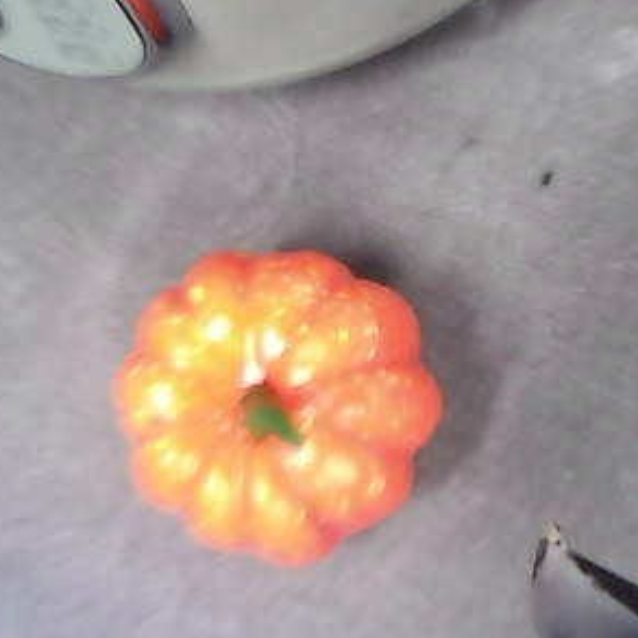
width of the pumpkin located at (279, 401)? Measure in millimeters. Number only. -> 80
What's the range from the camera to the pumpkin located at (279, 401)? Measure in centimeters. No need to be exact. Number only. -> 25
